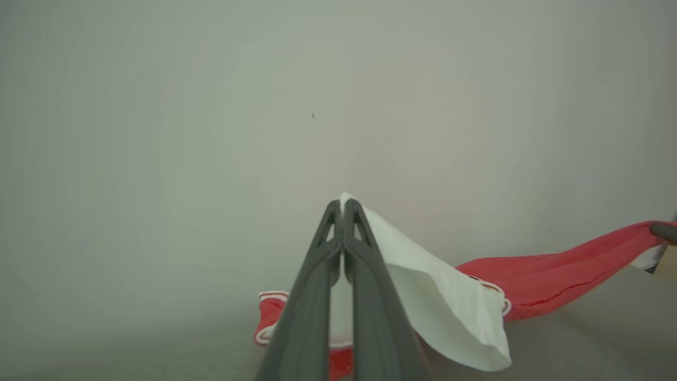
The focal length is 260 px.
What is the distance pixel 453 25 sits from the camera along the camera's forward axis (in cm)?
38.2

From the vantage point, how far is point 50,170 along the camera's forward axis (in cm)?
26.8

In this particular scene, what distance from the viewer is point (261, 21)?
1.002 feet

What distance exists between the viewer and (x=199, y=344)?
0.245m

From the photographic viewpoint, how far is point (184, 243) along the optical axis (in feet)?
1.130

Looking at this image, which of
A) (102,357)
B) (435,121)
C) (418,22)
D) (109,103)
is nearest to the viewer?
(102,357)

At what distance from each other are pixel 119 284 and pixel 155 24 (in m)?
0.322

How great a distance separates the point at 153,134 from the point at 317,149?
205 millimetres

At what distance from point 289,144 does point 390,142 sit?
0.547ft

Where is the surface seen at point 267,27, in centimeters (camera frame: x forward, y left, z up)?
(31.0, 8.6, 21.5)

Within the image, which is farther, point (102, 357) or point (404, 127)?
point (404, 127)

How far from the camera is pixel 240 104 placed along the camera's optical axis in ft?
1.063

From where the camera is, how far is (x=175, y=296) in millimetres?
358

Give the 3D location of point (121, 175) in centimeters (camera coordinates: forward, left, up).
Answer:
(29.6, 25.6, 3.1)

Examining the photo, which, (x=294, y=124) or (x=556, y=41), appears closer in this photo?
(x=294, y=124)

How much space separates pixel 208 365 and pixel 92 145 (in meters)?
0.270

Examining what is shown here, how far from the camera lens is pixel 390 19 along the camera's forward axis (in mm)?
351

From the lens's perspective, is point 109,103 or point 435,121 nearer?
point 109,103

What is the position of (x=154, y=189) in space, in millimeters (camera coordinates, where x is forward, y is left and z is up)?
(313, 228, 16)

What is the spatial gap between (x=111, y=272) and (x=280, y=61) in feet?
1.143

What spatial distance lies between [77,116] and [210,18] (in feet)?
0.597

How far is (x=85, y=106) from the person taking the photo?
26.5 cm

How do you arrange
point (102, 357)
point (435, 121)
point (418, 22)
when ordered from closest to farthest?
point (102, 357) → point (418, 22) → point (435, 121)
